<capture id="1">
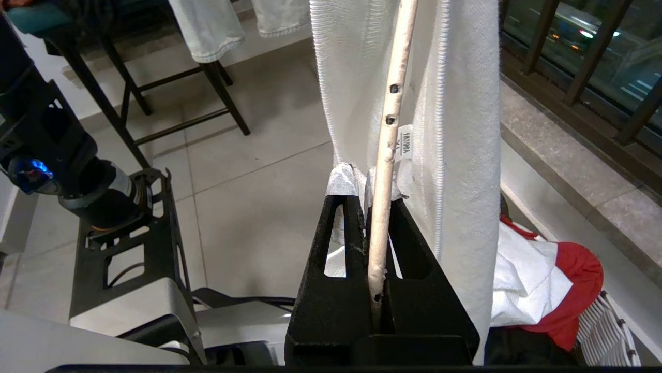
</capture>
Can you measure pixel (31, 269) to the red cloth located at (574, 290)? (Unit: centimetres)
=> 157.4
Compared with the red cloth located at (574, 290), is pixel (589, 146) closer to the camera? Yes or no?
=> No.
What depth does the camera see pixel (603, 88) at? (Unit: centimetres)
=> 64.6
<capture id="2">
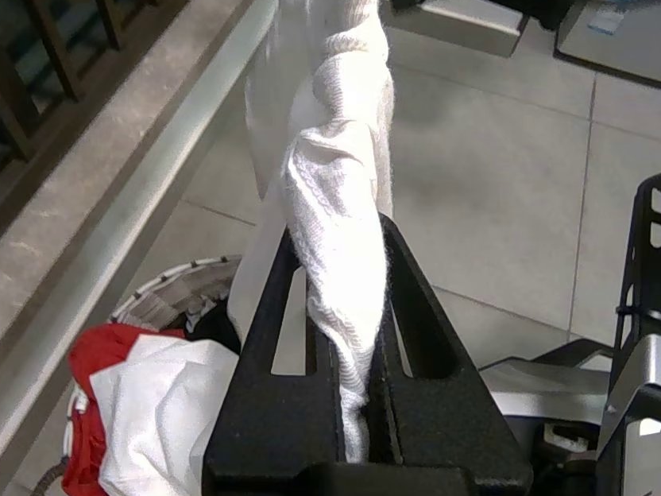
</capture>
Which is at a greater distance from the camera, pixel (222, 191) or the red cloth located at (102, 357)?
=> pixel (222, 191)
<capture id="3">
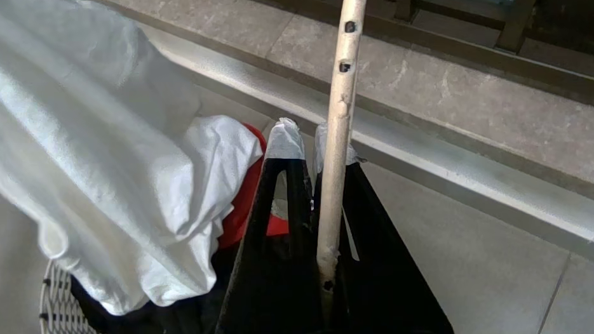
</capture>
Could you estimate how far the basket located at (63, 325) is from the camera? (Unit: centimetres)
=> 50.0
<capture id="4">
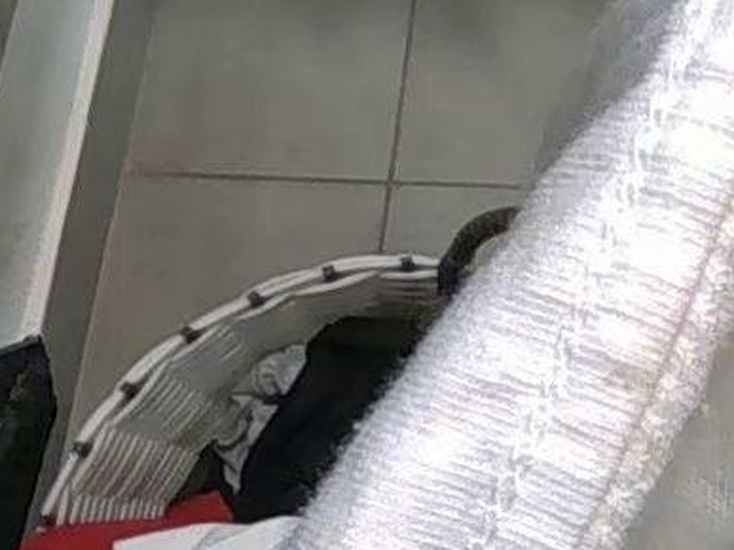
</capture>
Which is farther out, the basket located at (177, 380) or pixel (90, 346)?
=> pixel (90, 346)
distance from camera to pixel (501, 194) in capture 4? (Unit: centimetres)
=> 102.7
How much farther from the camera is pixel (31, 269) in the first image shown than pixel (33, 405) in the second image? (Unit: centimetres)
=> 37.4
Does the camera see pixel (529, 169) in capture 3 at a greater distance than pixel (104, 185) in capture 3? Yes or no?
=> Yes.
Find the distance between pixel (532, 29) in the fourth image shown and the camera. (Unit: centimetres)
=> 108.5
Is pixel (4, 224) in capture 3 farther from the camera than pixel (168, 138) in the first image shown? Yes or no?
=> No.
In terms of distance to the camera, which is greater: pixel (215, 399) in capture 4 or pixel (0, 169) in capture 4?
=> pixel (0, 169) in capture 4
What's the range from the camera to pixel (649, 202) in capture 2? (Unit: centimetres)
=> 60.8
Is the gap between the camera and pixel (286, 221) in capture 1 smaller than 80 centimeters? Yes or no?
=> No.
